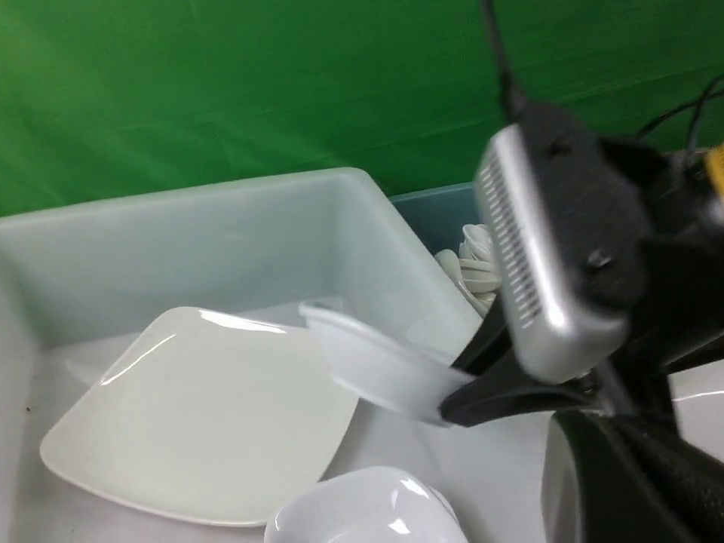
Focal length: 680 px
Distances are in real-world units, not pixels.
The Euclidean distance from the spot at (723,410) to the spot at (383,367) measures 17.2 in.
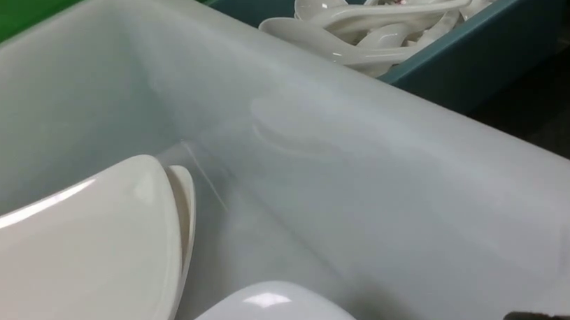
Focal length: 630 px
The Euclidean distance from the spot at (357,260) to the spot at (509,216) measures 6.0 in.
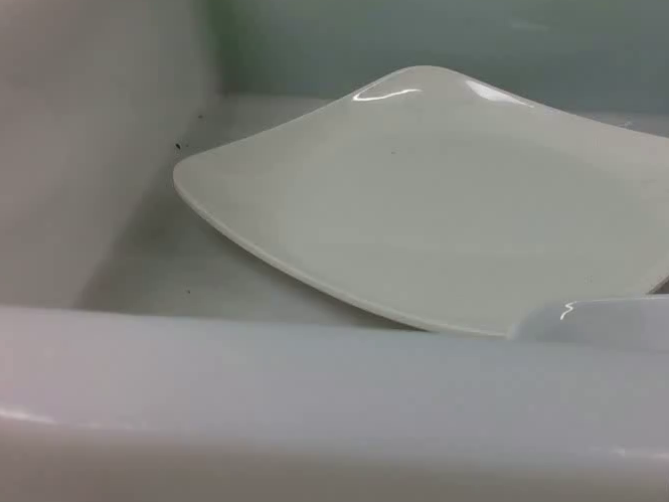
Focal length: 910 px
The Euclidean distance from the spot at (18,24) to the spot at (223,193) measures 5.0 in.
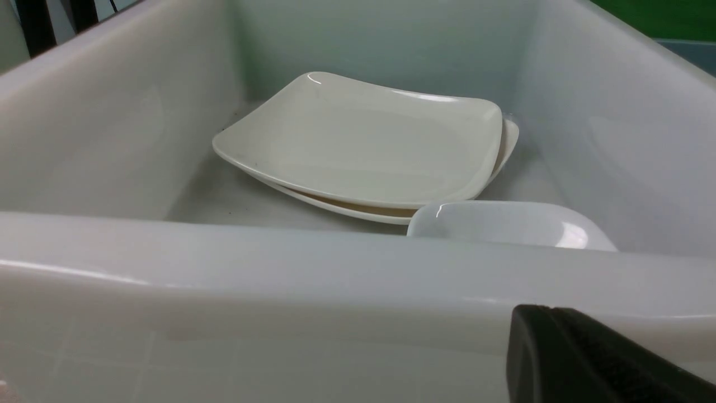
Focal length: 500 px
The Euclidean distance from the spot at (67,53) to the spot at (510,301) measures 12.3 in.
